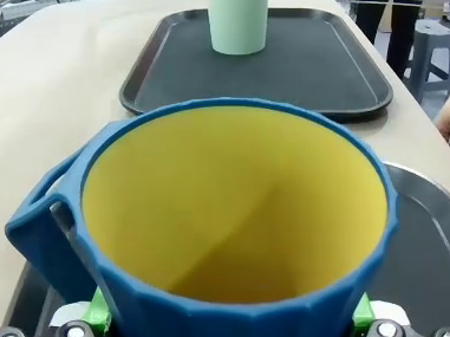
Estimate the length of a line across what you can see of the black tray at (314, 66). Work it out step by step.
Actual span ≈ 27.3 cm
Opposite edges: (138, 57), (376, 67)
Apparent span = √((376 - 138)² + (67 - 57)²) = 238 px
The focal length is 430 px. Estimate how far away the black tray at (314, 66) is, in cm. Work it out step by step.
Distance from the camera = focal length × actual span / apparent span = 430 × 27.3 / 238 = 49.3 cm
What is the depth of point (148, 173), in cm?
12.7
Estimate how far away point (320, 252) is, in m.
0.133
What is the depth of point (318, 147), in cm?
12.3
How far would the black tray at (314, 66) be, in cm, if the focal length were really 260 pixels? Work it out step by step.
Distance from the camera = focal length × actual span / apparent span = 260 × 27.3 / 238 = 29.8 cm
